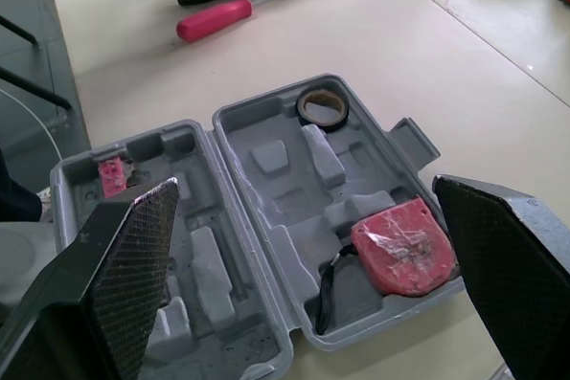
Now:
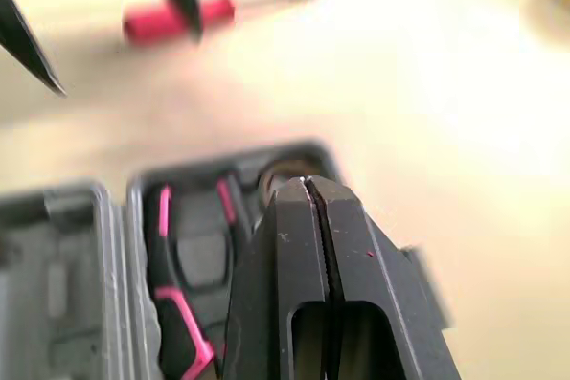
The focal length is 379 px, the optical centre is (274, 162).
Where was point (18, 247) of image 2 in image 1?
[146, 172]
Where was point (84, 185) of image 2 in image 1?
[184, 122]
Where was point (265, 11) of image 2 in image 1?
[273, 4]
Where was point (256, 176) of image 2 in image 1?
[294, 102]
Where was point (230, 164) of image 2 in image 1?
[276, 96]
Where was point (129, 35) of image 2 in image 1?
[182, 35]
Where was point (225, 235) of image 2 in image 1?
[282, 140]
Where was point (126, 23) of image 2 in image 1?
[179, 26]
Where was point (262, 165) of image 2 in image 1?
[297, 94]
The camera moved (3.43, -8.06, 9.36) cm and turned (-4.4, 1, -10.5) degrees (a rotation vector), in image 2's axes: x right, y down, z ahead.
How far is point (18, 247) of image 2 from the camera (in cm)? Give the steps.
Match in image 1: (146, 172)
Lens distortion: small
Without the rotation = (146, 172) rotated by (4.4, -1, 10.5) degrees = (141, 119)
Shift in y = 119 - 247 = -128 px
Pixels from centre = 119 - 162 = -43 px
Depth = (focal length * move down - pixels from centre * move ahead) / shift = (379 * (-8.06) - (-43) * 9.36) / (-128) = (-3054.74 - (-402.48)) / (-128) = -2652.26 / (-128) = 20.7 cm
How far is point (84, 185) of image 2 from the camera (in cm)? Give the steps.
Match in image 1: (184, 122)
Lens distortion: small
Without the rotation = (184, 122) rotated by (4.4, -1, 10.5) degrees = (187, 75)
Shift in y = 75 - 185 = -110 px
Pixels from centre = 75 - 162 = -87 px
Depth = (focal length * move down - pixels from centre * move ahead) / shift = (379 * (-8.06) - (-87) * 9.36) / (-110) = (-3054.74 - (-814.32)) / (-110) = -2240.42 / (-110) = 20.4 cm
